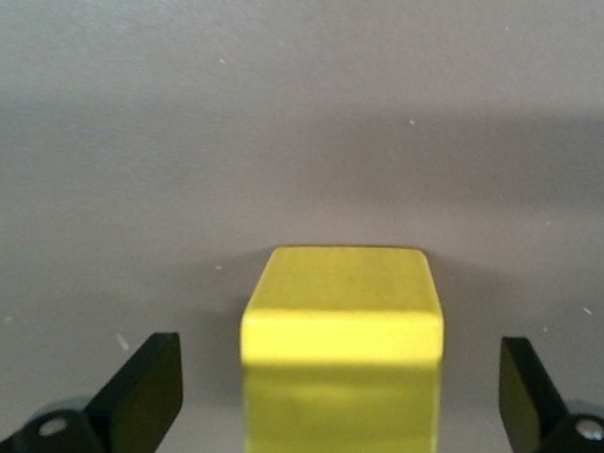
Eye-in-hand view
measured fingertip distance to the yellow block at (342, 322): 31 millimetres
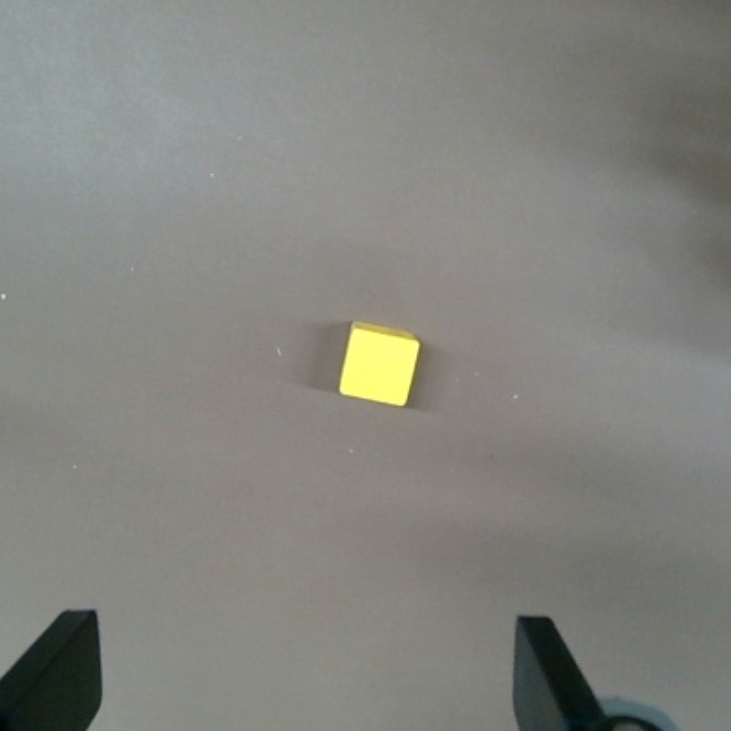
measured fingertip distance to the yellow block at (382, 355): 360 millimetres
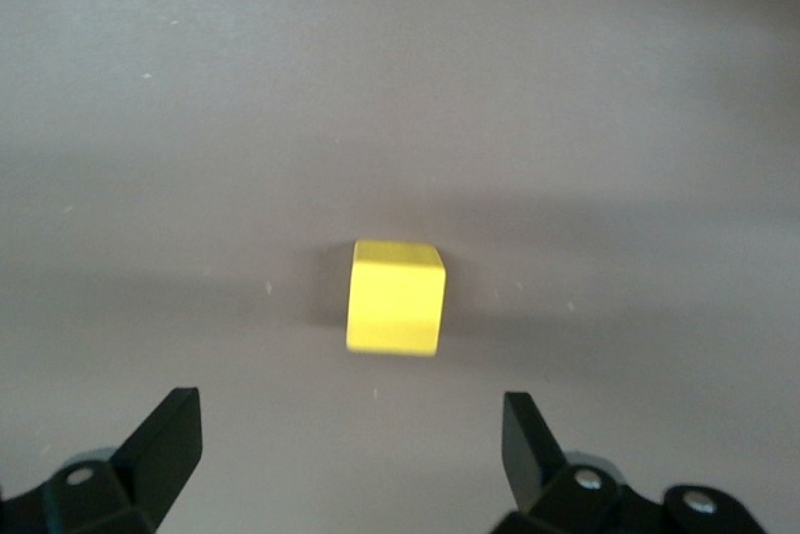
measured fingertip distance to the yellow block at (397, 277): 113 millimetres
